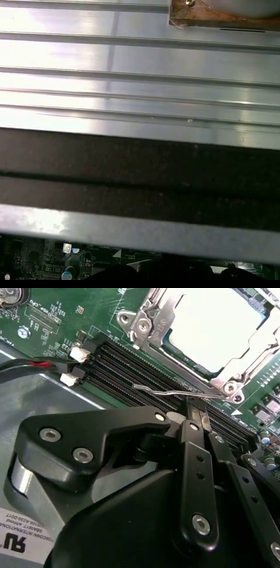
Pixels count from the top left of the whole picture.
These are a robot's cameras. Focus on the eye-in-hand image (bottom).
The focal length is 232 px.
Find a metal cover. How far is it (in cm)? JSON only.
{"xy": [161, 323], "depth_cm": 13.5}
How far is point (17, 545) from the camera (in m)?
0.09
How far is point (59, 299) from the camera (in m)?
0.14
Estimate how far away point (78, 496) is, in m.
0.07
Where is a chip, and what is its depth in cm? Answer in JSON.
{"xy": [216, 329], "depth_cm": 13.4}
